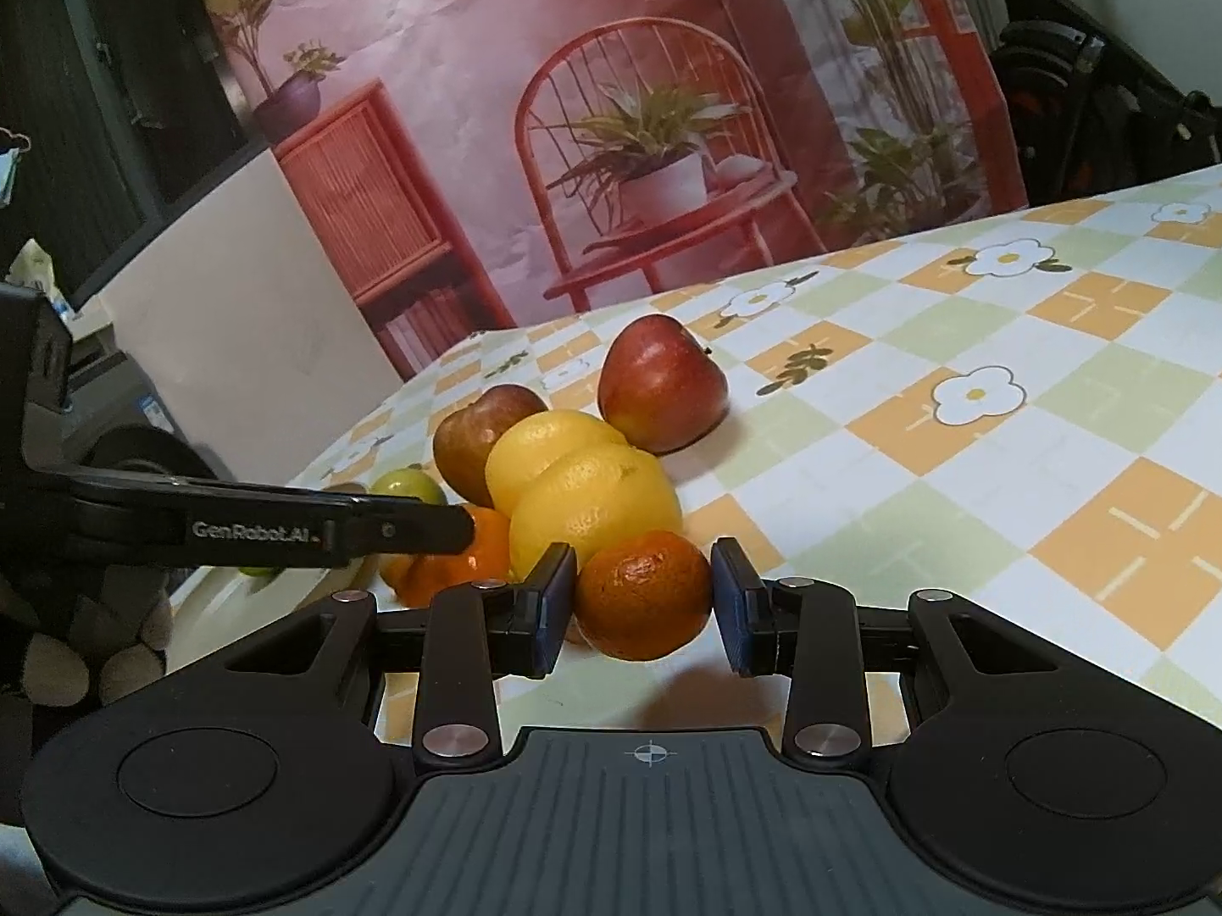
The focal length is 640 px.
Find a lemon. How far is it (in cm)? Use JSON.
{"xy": [528, 447], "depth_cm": 26.2}
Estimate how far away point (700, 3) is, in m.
0.87
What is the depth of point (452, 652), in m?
0.08
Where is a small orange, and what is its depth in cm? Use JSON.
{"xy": [641, 600], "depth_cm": 12.9}
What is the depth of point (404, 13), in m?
0.79
